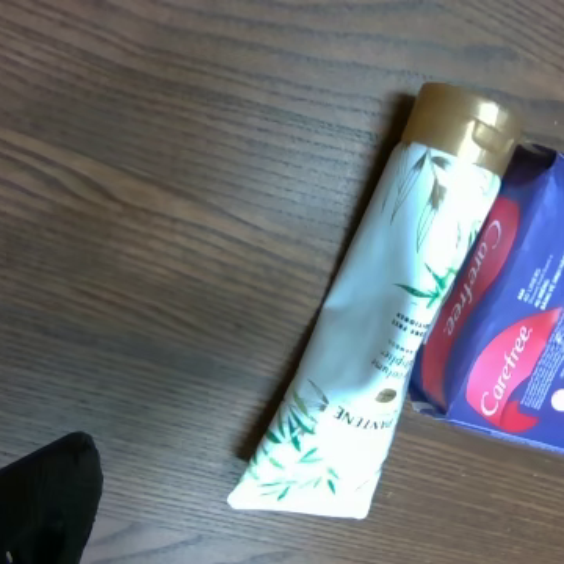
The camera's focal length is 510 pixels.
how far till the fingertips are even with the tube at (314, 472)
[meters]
0.101m
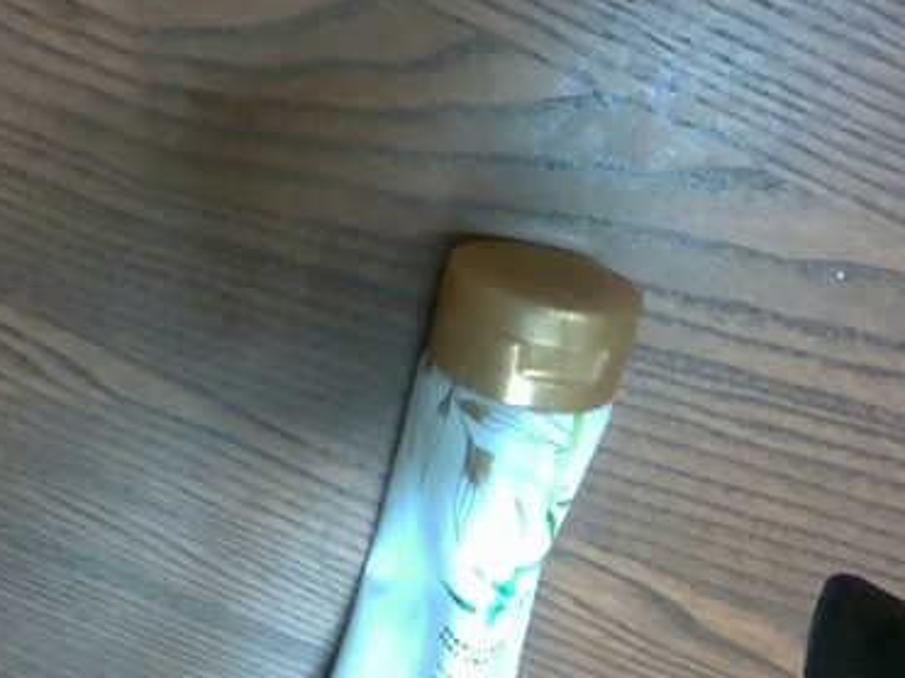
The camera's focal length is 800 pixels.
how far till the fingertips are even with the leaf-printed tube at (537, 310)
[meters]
0.086m
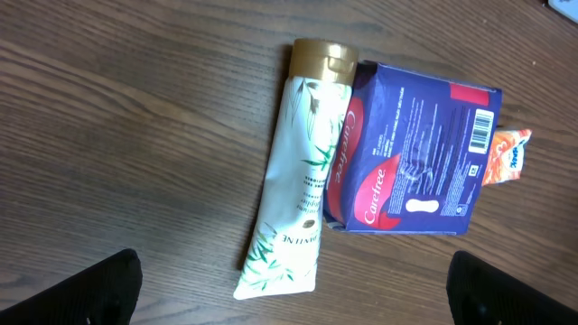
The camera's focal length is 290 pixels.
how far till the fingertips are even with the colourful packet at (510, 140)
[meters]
0.177m
